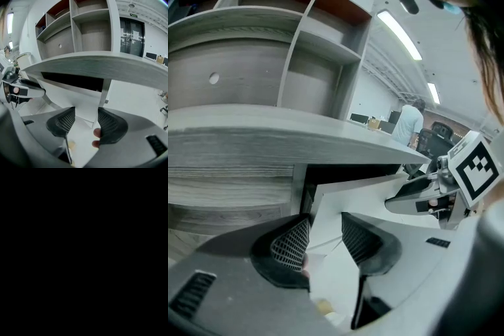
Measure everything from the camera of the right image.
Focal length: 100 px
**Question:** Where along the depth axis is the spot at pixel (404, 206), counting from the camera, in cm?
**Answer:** I'd estimate 14.2 cm.

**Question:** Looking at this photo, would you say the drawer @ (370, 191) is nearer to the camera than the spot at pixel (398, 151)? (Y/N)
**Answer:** N.

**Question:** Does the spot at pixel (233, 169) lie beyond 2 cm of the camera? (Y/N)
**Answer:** Y.

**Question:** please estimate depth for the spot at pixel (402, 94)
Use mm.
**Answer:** Its depth is about 3566 mm.

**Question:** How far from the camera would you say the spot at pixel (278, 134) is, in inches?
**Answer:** It's roughly 1.0 in from the lens.

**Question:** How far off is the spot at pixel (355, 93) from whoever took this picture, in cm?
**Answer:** Looks like 299.8 cm.

